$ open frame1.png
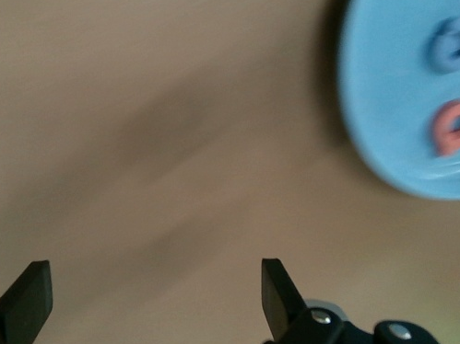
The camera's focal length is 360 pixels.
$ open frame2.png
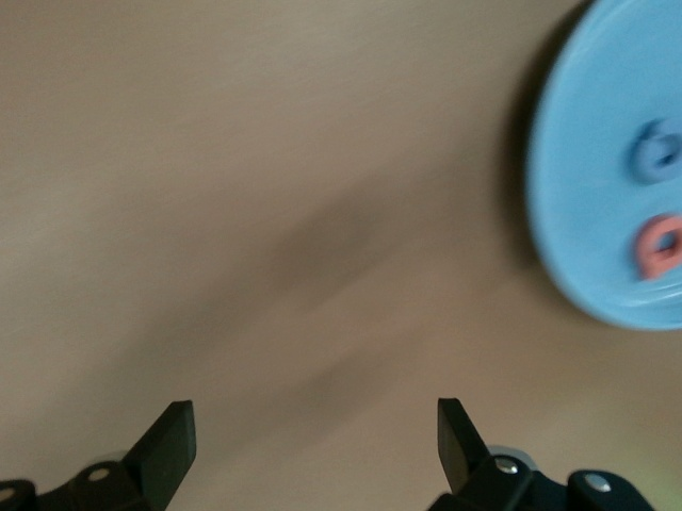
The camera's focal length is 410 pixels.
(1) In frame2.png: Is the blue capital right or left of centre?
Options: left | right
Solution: right
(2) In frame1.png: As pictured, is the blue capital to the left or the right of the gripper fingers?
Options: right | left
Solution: right
